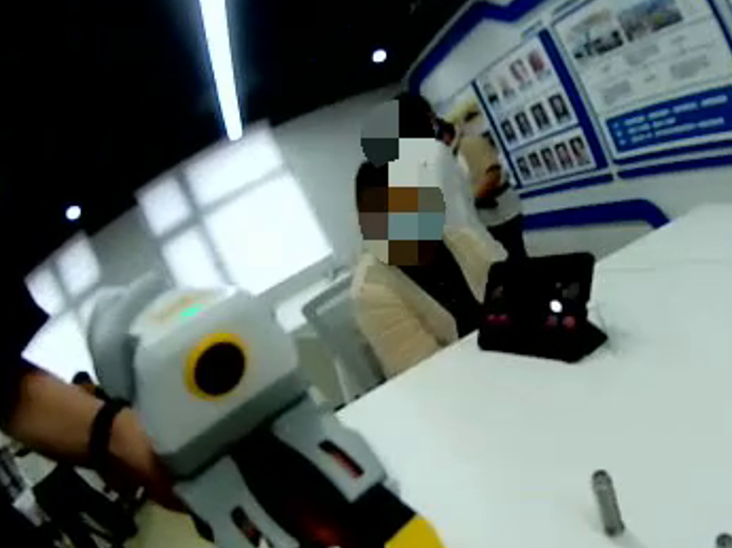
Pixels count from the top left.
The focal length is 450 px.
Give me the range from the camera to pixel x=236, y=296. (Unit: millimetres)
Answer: About 168 millimetres.
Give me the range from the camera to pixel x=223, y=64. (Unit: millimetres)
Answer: That's 2637 millimetres.
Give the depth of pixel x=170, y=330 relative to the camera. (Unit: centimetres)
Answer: Around 15.4 centimetres.
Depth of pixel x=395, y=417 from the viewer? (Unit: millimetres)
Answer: Roughly 616 millimetres.
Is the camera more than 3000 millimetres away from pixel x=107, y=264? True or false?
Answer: True.
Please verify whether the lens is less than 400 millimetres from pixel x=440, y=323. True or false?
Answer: False.
